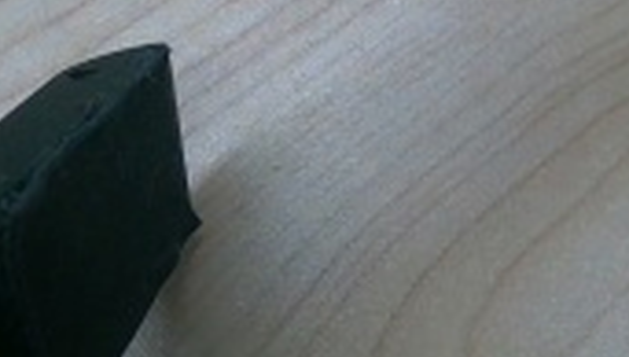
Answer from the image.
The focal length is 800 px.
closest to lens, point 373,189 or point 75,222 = point 75,222
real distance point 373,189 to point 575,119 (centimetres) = 2.9
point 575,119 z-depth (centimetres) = 10.5
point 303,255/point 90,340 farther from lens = point 303,255
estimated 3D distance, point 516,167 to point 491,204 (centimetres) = 0.6
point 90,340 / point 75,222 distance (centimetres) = 1.1
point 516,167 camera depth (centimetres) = 10.4
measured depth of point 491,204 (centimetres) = 10.3
